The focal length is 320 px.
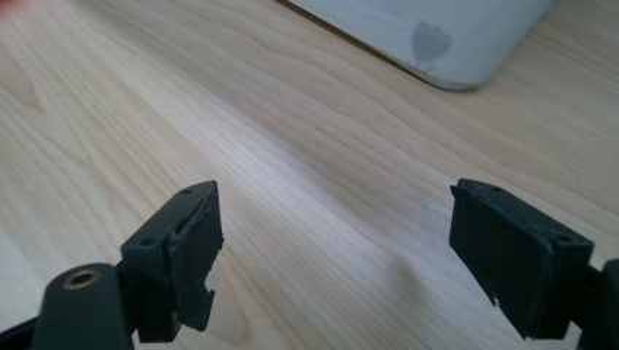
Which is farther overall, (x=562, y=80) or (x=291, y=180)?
(x=562, y=80)

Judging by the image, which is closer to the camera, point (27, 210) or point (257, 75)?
point (27, 210)

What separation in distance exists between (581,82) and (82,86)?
0.852 feet

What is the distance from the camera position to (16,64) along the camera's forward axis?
0.17m

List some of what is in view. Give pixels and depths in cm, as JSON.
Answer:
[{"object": "bin", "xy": [429, 40], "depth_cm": 14.5}]

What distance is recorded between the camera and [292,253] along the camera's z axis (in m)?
0.12

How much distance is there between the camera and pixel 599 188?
0.441 ft

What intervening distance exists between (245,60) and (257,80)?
0.02 m

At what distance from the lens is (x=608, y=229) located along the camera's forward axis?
4.94 inches

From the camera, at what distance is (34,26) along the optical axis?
0.19m

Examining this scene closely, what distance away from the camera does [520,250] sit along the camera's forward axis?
68 millimetres

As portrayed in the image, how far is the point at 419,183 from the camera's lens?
0.445ft

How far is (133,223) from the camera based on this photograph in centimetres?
12.7

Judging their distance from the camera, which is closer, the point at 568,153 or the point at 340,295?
the point at 340,295

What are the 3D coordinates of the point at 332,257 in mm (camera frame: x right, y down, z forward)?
(9, 31, 120)

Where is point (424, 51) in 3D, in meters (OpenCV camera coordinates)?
(0.055, -0.058, 0.150)

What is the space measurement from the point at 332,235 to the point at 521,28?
0.12 metres

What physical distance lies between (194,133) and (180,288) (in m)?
0.10
